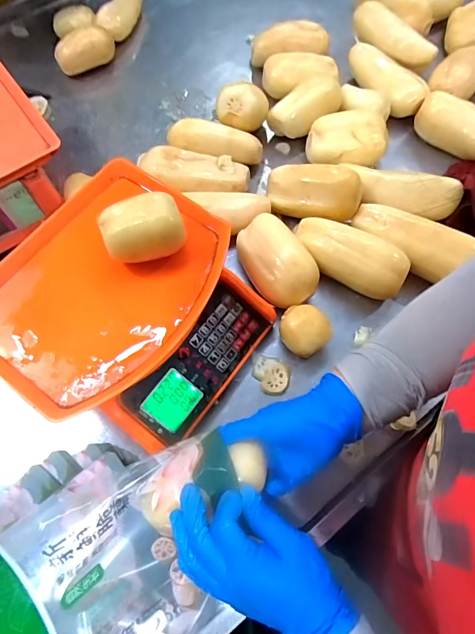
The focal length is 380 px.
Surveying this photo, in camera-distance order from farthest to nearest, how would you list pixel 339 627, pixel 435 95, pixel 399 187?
1. pixel 435 95
2. pixel 399 187
3. pixel 339 627

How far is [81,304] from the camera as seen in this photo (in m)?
0.433

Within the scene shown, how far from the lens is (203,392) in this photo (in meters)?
0.466

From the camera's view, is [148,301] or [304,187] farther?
[304,187]

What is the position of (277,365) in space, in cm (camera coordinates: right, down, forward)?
(5.3, 6.5, 50.7)

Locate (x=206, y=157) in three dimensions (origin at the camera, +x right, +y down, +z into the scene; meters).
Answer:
(-0.048, -0.248, 0.603)

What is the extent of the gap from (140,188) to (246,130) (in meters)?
0.247

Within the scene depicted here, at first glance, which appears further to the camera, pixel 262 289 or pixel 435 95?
pixel 435 95

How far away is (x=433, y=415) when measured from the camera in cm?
45.3

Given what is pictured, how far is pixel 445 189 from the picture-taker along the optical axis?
21.03 inches

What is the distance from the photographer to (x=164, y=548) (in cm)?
34.1

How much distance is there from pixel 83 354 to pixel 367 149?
1.668 ft

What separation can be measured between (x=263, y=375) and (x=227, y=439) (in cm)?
15.8

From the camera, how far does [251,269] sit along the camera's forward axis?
20.98 inches

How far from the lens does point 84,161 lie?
0.671m

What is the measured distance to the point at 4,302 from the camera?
1.418ft

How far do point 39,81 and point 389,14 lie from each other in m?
0.669

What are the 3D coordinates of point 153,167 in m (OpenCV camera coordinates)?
(-0.128, -0.228, 0.594)

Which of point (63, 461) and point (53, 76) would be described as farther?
point (53, 76)

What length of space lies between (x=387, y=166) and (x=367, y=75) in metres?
0.157

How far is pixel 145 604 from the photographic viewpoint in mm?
356

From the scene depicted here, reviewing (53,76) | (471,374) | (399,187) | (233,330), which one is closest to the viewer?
(471,374)

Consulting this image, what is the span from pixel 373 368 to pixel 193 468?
192mm
